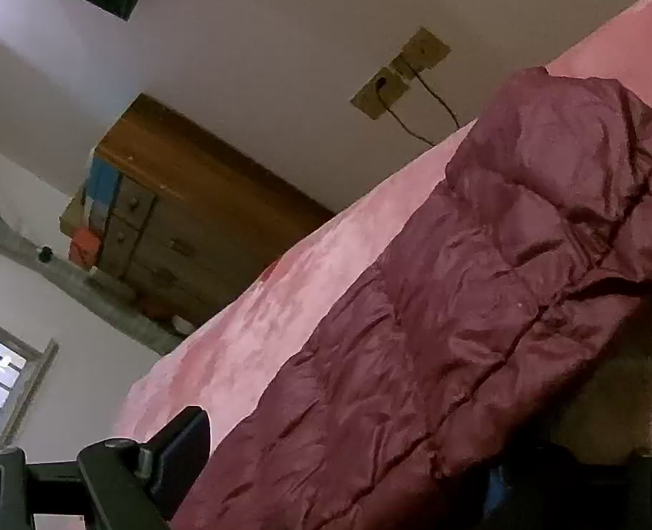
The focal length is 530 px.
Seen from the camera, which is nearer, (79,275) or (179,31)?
(179,31)

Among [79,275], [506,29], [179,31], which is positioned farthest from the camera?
[79,275]

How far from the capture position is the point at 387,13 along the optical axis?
1.079m

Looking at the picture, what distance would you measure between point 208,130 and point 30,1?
2.431 ft

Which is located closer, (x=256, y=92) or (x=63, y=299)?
(x=256, y=92)

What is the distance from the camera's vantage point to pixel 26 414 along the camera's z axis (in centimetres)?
201.7

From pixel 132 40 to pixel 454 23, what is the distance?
35.12 inches

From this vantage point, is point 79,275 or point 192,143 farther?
point 79,275

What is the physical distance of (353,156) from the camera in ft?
4.843

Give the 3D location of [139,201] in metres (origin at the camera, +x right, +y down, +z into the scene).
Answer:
(-0.578, -0.203, 1.567)

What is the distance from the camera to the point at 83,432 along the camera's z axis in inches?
83.03

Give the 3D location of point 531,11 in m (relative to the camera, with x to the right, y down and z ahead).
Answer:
(0.419, -0.534, 0.953)

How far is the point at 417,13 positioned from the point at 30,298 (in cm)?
204.1

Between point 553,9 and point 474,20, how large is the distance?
174mm

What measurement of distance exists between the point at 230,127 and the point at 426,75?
0.634 m

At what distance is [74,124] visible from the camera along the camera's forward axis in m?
1.743

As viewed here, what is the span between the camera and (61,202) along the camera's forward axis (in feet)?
7.553

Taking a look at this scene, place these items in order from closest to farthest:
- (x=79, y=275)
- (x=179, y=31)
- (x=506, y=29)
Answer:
(x=506, y=29) → (x=179, y=31) → (x=79, y=275)

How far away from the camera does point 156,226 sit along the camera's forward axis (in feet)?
5.382

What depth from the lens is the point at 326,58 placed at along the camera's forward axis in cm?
123.6

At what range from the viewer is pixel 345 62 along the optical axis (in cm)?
122.8

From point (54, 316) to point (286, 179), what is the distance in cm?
134.7

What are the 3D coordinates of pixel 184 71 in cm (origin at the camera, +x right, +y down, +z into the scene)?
(-40.4, -55.4, 140.4)
